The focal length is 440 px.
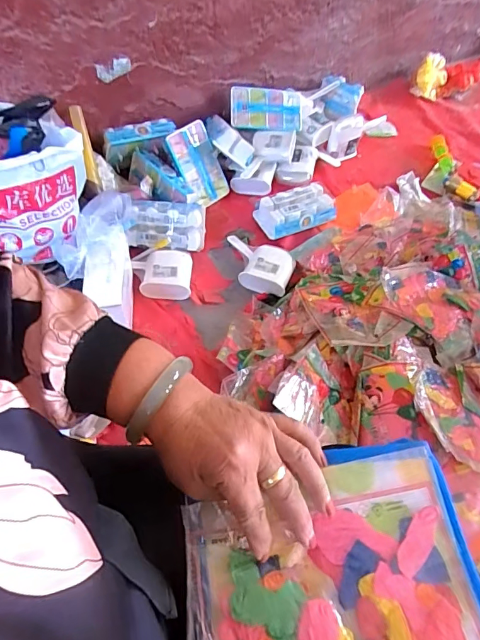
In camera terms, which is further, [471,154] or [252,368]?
[471,154]

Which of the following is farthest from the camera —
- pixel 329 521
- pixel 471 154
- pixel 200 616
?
pixel 471 154

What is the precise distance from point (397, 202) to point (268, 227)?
347mm

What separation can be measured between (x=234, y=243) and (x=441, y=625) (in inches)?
33.56

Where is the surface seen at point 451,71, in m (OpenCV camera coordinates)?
(0.665, -0.780, 1.387)

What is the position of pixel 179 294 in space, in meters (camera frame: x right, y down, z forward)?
(-0.131, -0.055, 0.949)

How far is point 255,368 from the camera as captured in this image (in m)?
0.796

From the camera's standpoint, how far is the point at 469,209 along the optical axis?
1.160m

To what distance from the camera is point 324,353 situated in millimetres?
837

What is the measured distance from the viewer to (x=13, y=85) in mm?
909

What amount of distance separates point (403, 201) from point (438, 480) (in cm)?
93.8

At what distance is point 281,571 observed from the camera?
30.9 cm

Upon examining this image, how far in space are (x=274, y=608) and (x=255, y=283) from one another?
2.387ft

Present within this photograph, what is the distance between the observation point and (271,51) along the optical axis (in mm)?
1079

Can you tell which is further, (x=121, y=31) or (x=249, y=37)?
(x=249, y=37)

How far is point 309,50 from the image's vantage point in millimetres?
1164

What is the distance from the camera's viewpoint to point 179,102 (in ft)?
3.559

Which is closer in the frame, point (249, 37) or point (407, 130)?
point (249, 37)

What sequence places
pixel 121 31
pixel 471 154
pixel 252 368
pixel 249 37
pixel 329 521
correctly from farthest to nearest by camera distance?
pixel 471 154, pixel 249 37, pixel 121 31, pixel 252 368, pixel 329 521

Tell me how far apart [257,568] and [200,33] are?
105.7 cm

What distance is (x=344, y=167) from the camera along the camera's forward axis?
1.219 meters

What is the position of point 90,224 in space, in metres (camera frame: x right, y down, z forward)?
(-0.284, -0.181, 0.840)

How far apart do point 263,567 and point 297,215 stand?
33.08 inches
